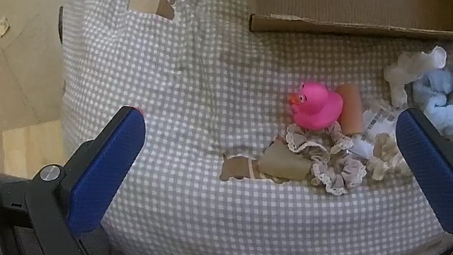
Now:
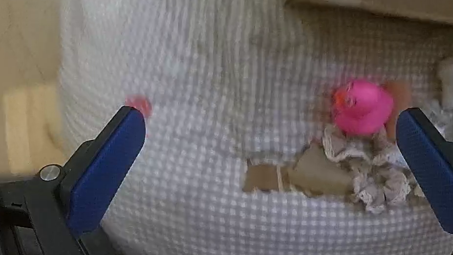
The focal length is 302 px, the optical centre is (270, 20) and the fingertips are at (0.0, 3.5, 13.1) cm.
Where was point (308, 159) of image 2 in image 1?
[274, 151]
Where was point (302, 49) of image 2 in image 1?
[263, 64]
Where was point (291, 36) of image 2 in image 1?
[253, 54]
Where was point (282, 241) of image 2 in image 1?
[256, 222]
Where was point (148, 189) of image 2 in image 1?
[142, 180]
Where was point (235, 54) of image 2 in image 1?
[209, 70]
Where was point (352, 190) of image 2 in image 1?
[312, 174]
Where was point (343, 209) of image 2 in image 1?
[308, 192]
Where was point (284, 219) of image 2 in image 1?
[256, 201]
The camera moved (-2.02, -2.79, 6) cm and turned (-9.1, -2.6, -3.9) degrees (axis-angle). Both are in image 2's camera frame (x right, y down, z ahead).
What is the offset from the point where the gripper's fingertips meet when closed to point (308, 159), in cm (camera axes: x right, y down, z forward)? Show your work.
In image 1: (274, 151)
Lens distortion: large, but it mostly cancels out here
With the camera's turn undone = (274, 151) rotated by (9.1, 2.6, 3.9) degrees = (280, 98)
Disparity in y = 98 - 159 = -61 px
Pixels from centre = 98 - 20 = 78 px
Depth = (focal length * move down - pixels from centre * move ahead) / disparity = (302 * (-2.79) - 78 * 6) / (-61) = (-842.58 - 468) / (-61) = -1310.58 / (-61) = 21.5 cm
Right of the camera ~ 3.0 cm
Down from the camera ~ 10.8 cm
Offset = (right, down, depth) - fingertips = (3.0, 10.8, 21.5) - (0.0, 3.5, 13.1) = (3.0, 7.3, 8.4) cm
Between the fingers? no
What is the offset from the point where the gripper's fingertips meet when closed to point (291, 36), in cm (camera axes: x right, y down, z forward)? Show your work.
In image 1: (253, 54)
Lens distortion: small
With the camera's turn undone = (253, 54) rotated by (9.1, 2.6, 3.9) degrees = (266, 5)
Disparity in y = 5 - 36 = -31 px
Pixels from centre = 5 - 20 = -15 px
Depth = (focal length * move down - pixels from centre * move ahead) / disparity = (302 * (-2.79) - (-15) * 6) / (-31) = (-842.58 - (-90)) / (-31) = -752.58 / (-31) = 24.3 cm
Right of the camera = (x - centre x) * depth / focal length = (291 - 270) * 24.3 / 302 = 1.7 cm
Down from the camera = (y - centre y) * depth / focal length = (36 - 20) * 24.3 / 302 = 1.3 cm
Offset = (right, down, depth) - fingertips = (1.7, 1.3, 24.3) - (0.0, 3.5, 13.1) = (1.7, -2.2, 11.2) cm
Between the fingers? no
